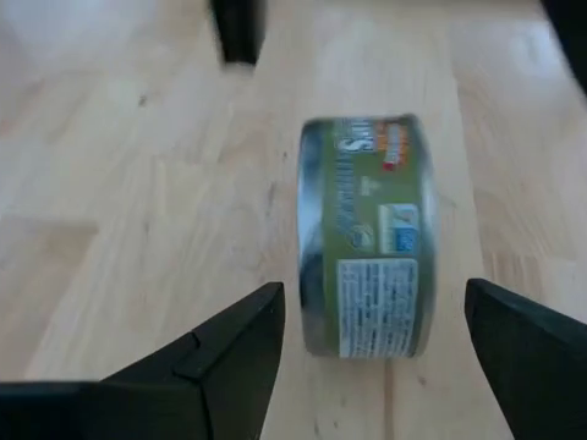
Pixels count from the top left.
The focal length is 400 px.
### Compute the distance along the gripper's forward axis from the finger tips to the can located at column 367, row 203. [cm]
0.9 cm

### Please give the horizontal and the vertical move that line up the jaws with the can located at column 367, row 203.
(A) 0.2 cm left, 2.3 cm up (B) 0.2 cm left, 2.3 cm down
(A)

